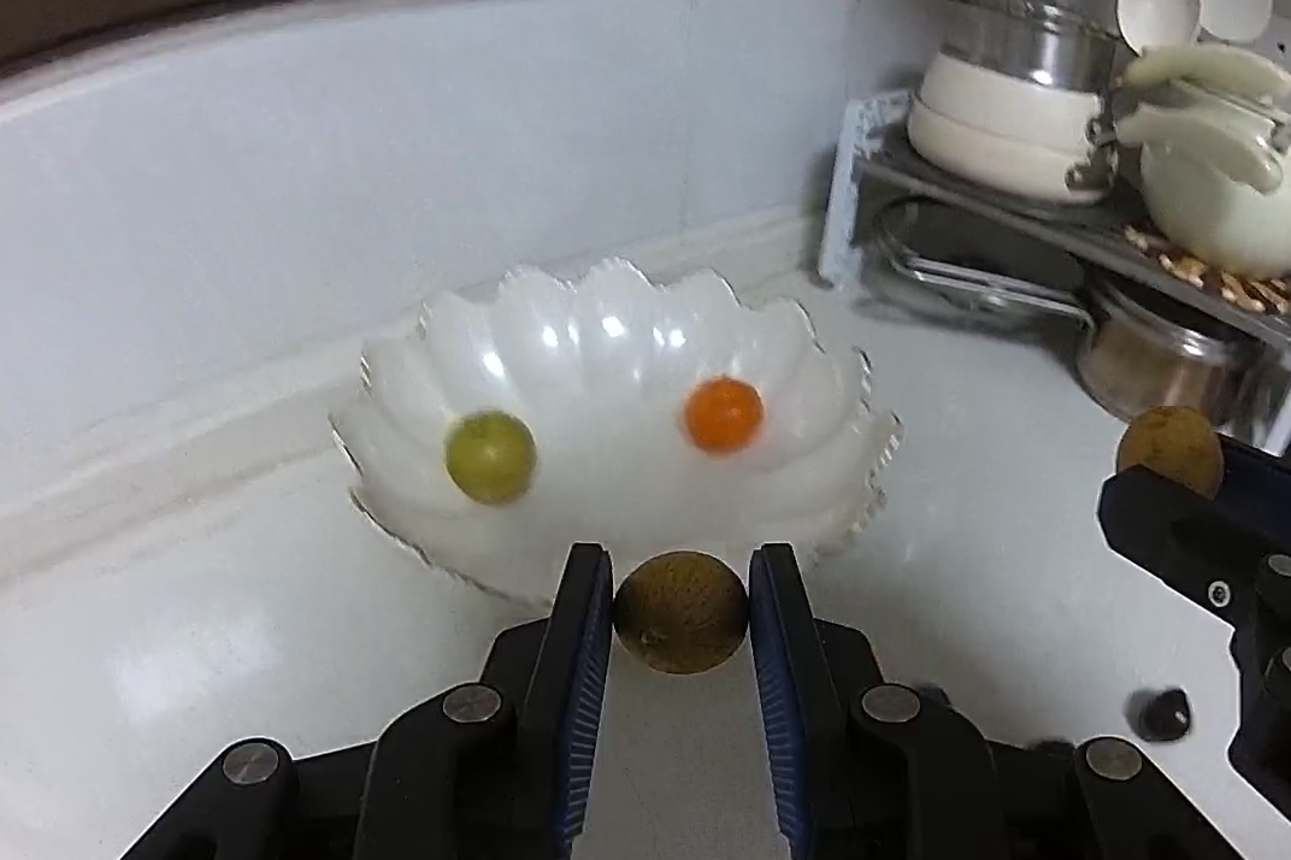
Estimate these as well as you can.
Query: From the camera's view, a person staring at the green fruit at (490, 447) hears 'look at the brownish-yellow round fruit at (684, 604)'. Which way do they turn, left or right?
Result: right
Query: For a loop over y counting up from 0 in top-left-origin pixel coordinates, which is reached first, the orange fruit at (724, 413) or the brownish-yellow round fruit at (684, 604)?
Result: the orange fruit
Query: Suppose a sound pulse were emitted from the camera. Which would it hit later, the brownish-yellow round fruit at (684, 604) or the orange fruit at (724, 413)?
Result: the orange fruit
